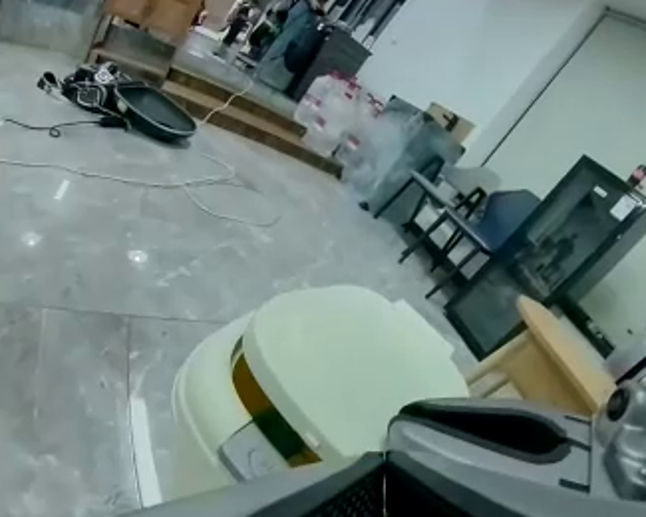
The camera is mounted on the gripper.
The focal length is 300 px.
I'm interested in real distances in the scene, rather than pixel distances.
the spot at (464, 183) to the spot at (177, 259) dist: 193 cm
the spot at (177, 259) observed depth: 83 cm
the spot at (464, 183) depth from viewpoint: 202 cm
the spot at (420, 146) depth: 199 cm
more remote of the spot at (163, 350) and the spot at (156, 112): the spot at (156, 112)
camera depth of the spot at (583, 484): 7 cm
the spot at (420, 412) depth estimate: 14 cm
